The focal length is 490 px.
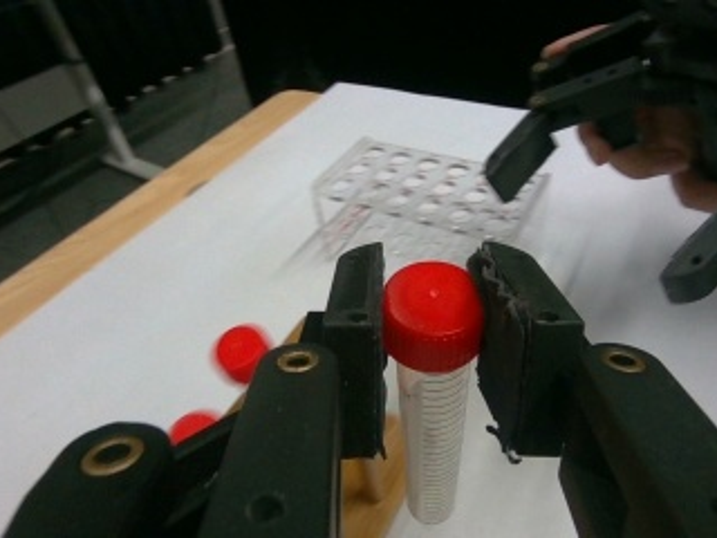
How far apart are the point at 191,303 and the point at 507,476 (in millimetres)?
265

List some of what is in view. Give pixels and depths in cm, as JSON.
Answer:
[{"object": "red screw cap", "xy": [433, 314], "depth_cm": 9.4}]

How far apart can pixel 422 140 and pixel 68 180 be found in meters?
1.705

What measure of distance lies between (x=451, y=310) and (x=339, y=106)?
1.832ft

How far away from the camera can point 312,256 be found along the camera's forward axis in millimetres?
414

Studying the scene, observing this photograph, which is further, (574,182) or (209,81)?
(209,81)

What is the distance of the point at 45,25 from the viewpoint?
1.463 m

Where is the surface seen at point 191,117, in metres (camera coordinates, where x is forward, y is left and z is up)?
(2.062, 0.692, 0.630)

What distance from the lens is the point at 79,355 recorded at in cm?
36.8

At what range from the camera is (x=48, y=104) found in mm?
1580

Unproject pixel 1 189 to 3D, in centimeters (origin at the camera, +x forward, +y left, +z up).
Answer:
(180.0, 127.5, 28.4)

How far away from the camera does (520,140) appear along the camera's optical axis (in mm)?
226

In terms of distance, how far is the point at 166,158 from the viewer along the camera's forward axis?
72.02 inches

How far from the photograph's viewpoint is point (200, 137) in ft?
6.259

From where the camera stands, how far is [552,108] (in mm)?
223

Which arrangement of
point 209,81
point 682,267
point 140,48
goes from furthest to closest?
point 209,81, point 140,48, point 682,267

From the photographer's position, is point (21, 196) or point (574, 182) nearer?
point (574, 182)

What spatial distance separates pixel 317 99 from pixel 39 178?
1652 millimetres
